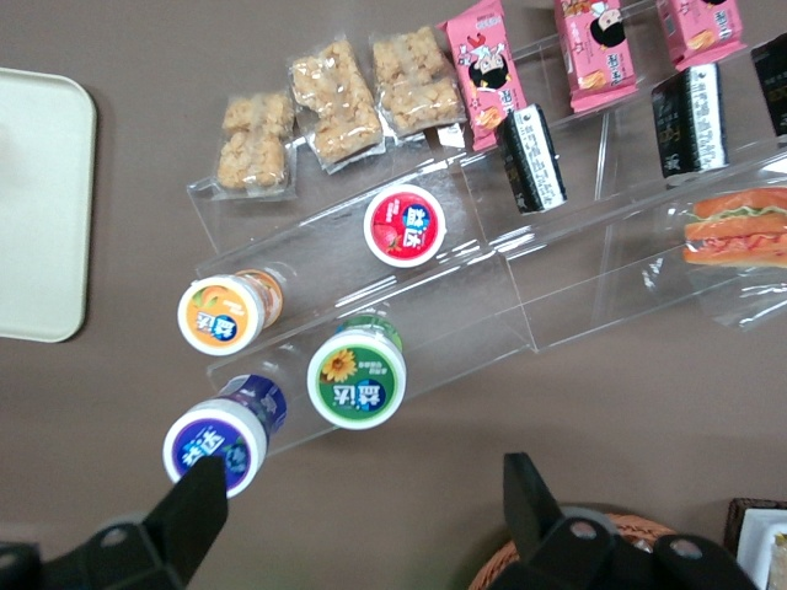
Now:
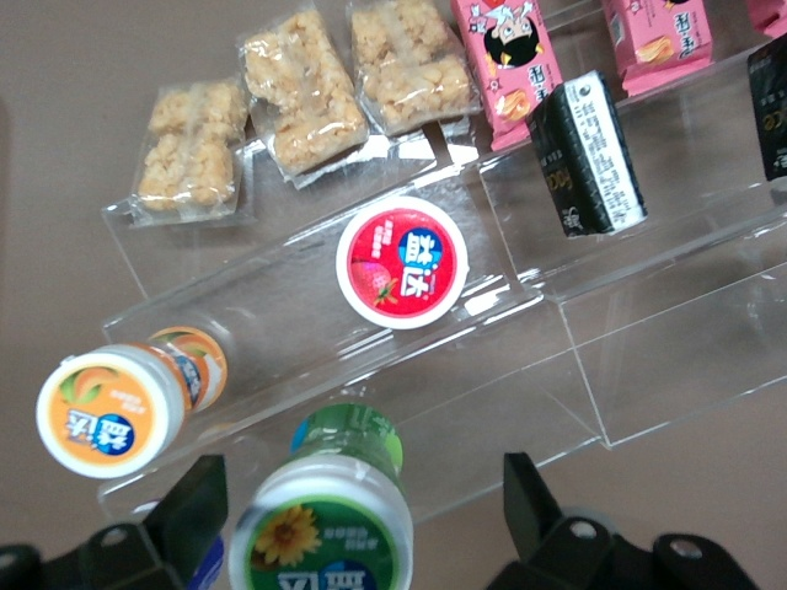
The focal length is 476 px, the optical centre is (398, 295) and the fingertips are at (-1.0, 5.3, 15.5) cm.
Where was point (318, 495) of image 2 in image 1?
[355, 344]
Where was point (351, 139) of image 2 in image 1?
[371, 139]
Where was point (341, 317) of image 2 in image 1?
[362, 266]
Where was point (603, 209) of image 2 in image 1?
[537, 195]
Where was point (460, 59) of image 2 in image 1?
[452, 81]
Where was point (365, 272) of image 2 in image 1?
[382, 230]
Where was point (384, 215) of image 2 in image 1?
[393, 196]
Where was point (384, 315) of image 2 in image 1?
[392, 258]
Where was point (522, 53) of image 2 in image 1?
[495, 80]
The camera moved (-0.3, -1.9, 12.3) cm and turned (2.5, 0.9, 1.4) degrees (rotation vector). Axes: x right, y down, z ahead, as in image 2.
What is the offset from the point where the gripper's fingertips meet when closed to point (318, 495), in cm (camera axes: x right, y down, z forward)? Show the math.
Match in image 1: (355, 344)
Lens distortion: small
Without the rotation = (355, 344) rotated by (-2.5, -0.9, -1.4) degrees = (349, 366)
Disparity in y = 366 - 495 = -129 px
Pixels from centre = 366 - 295 = 71 px
Depth = (focal length * move down - pixels from centre * move ahead) / disparity = (476 * (-1.9) - 71 * 12.3) / (-129) = (-904.4 - 873.3) / (-129) = -1777.7 / (-129) = 13.8 cm
Right of the camera = (x - centre x) * depth / focal length = (318 - 398) * 13.8 / 476 = -2.3 cm
Down from the camera = (y - centre y) * depth / focal length = (495 - 295) * 13.8 / 476 = 5.8 cm
Offset = (right, down, depth) - fingertips = (-2.3, 5.8, 13.8) - (-1.0, 5.3, 15.5) = (-1.3, 0.5, -1.7) cm
Would closing now pinch that exact spot? yes
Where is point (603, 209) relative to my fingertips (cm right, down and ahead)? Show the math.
Match in image 1: (537, 195)
Lens distortion: small
Without the rotation = (537, 195) rotated by (-2.5, -0.9, -1.4) degrees = (526, 214)
Disparity in x = 526 - 603 = -77 px
Pixels from centre = 526 - 398 = 128 px
Depth = (focal length * move right - pixels from centre * move ahead) / disparity = (476 * (-0.3) - 128 * 12.3) / (-77) = (-142.8 - 1574.4) / (-77) = -1717.2 / (-77) = 22.3 cm
Right of the camera = (x - centre x) * depth / focal length = (603 - 398) * 22.3 / 476 = 9.6 cm
Down from the camera = (y - centre y) * depth / focal length = (209 - 295) * 22.3 / 476 = -4.0 cm
Offset = (right, down, depth) - fingertips = (9.6, -4.0, 22.3) - (-1.0, 5.3, 15.5) = (10.6, -9.3, 6.8) cm
Would closing now pinch that exact spot? no
